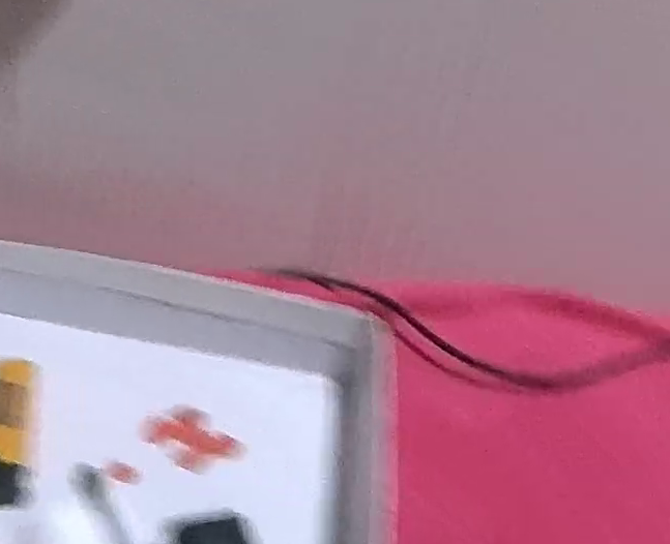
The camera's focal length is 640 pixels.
Operator: Going by depth from the camera, is point (x=618, y=232) the nearer one relative to point (x=16, y=195)?
Robot: No.
Operator: Going by depth from the camera, is point (x=306, y=192) the nearer one relative to point (x=349, y=329)?
Robot: No.
Operator: dist point (x=138, y=175) to point (x=16, y=195)? Answer in a sentence.
Robot: Point (x=16, y=195) lies at a distance from point (x=138, y=175) of about 7.6 cm.
Operator: For this image, determine the depth of point (x=138, y=175). Answer in a sentence.
Robot: The depth of point (x=138, y=175) is 35.6 cm.
Operator: Does point (x=28, y=197) sit beyond the 60 cm mark from the camera?
Robot: No.
Operator: How far would I have to move to get from point (x=618, y=232) to point (x=306, y=192) in a straight line? Answer in a sentence.
Robot: distance from point (x=618, y=232) to point (x=306, y=192) is roughly 22.2 cm
